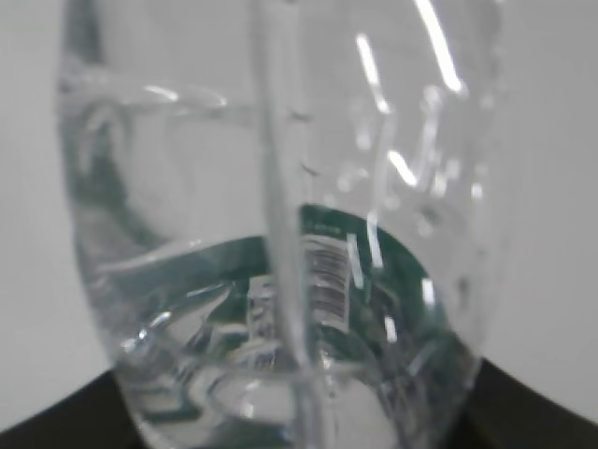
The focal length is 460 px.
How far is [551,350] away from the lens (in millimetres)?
269

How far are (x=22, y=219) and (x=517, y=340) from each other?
34.4 cm

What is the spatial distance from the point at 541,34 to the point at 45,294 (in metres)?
0.39

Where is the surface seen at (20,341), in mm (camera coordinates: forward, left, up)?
(322, 196, -93)

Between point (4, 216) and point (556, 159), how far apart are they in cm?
36.5

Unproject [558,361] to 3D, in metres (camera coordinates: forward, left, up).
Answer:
(0.266, -0.148, -0.088)

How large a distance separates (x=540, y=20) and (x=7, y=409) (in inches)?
16.88

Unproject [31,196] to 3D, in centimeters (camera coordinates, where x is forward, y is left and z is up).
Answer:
(34.5, 20.1, 0.8)

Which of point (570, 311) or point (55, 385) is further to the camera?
point (55, 385)

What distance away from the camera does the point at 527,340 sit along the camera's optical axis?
0.904ft

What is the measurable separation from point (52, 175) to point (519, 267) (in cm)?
34.8

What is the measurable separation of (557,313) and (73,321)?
34.5 centimetres

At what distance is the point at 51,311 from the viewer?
35.4 centimetres

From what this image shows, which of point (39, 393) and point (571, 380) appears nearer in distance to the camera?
point (571, 380)

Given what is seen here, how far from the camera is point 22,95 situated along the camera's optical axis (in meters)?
0.35

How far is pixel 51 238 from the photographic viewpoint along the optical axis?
1.189ft

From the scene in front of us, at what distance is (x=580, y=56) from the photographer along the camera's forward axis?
282mm

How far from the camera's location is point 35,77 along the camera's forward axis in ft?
1.19

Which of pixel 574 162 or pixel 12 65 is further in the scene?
pixel 12 65

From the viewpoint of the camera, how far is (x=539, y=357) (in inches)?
10.62

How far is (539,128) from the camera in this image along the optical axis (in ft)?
0.94
